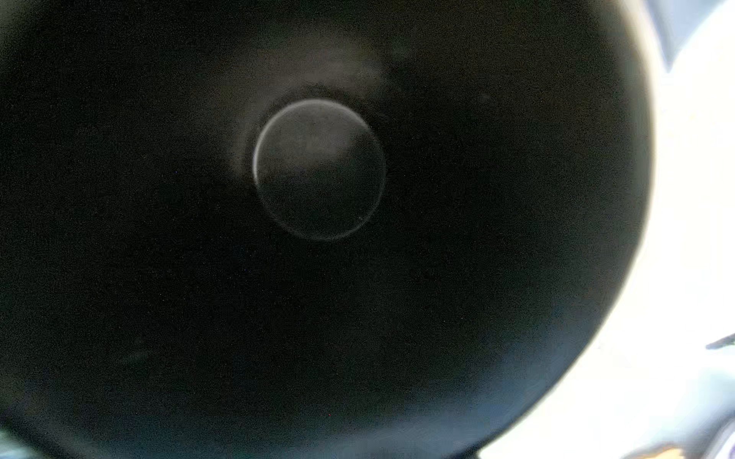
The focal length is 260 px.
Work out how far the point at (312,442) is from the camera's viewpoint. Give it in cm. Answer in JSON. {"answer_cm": 7.4}
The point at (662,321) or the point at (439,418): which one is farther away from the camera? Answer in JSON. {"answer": "point at (662,321)"}
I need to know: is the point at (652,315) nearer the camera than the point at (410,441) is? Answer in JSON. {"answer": false}
